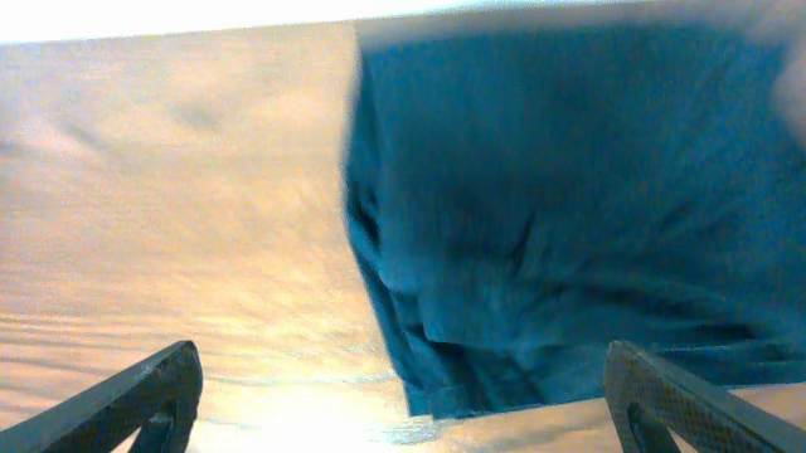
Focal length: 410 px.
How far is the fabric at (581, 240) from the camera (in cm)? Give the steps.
True span ≈ 22.5 cm
Edge pixels: (559, 31), (598, 396)
Span in the image = sqrt((598 - 559)^2 + (396 - 31)^2) = 367 px
Distance = focal length * true span / span in the image = 410 * 22.5 / 367 = 25.1 cm
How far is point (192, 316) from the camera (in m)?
0.28
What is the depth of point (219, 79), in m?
0.34
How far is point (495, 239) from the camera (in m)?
0.24
